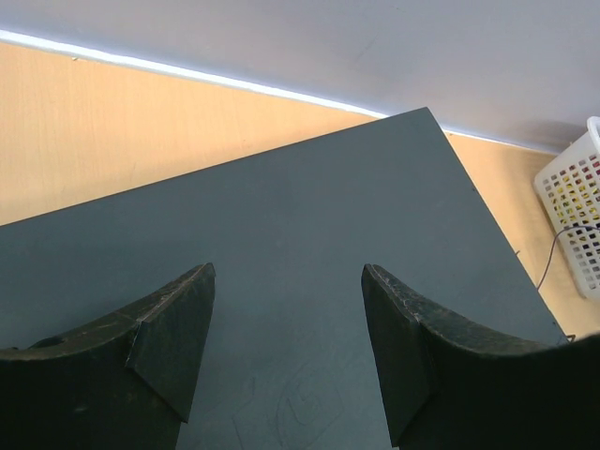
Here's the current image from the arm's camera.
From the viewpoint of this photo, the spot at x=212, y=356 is 18 cm away.
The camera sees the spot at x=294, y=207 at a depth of 24 cm.
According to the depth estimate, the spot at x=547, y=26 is 34 cm from the camera.
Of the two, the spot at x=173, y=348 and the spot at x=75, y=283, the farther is the spot at x=75, y=283.
